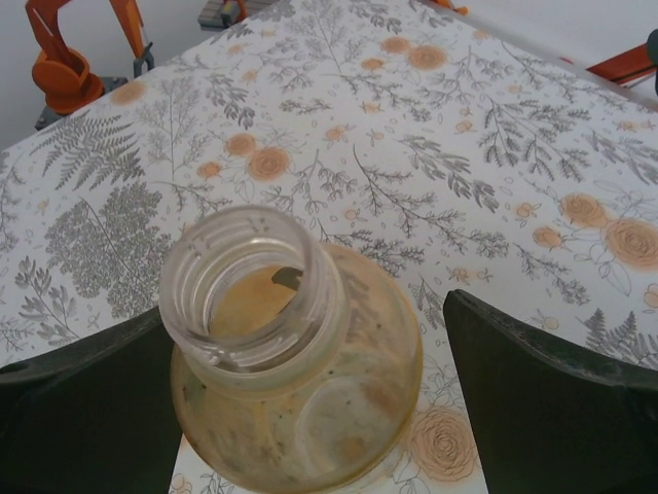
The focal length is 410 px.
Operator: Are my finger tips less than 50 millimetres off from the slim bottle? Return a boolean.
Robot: false
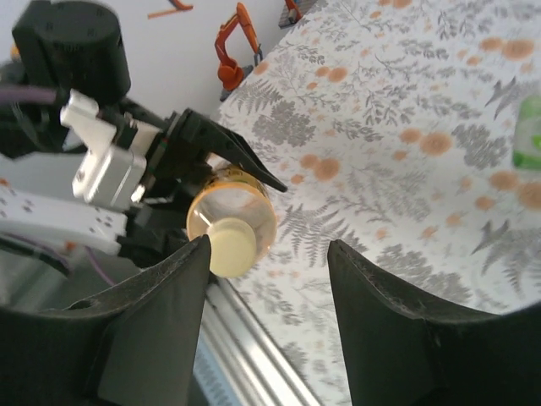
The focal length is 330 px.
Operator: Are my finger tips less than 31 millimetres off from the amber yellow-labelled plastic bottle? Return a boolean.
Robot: false
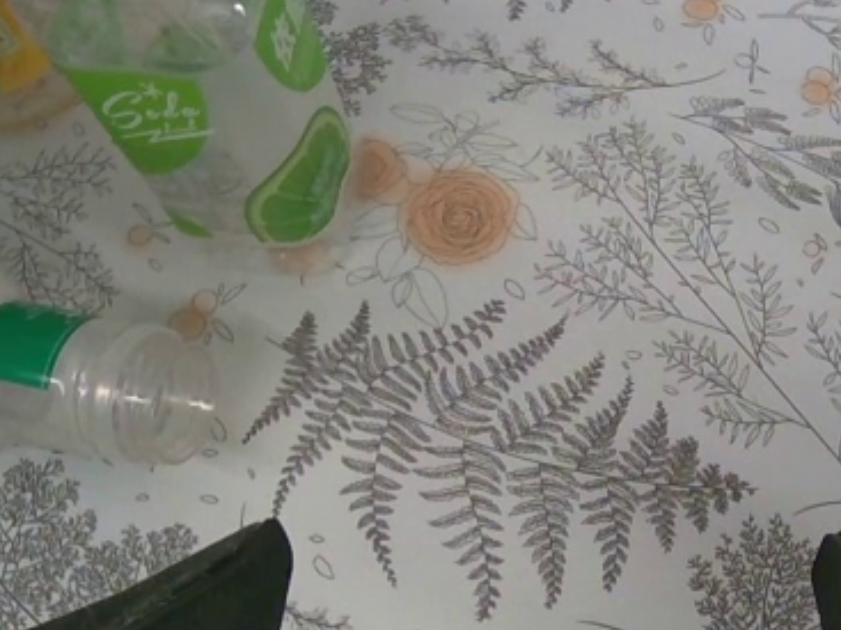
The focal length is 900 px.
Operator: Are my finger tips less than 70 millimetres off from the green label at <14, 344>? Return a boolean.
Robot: false
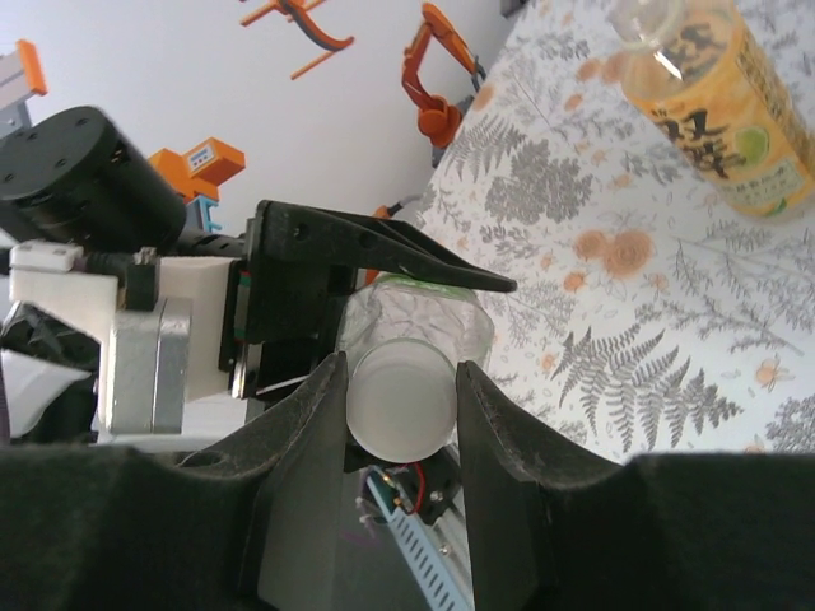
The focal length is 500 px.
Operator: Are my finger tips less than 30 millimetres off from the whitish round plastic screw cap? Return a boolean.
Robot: true
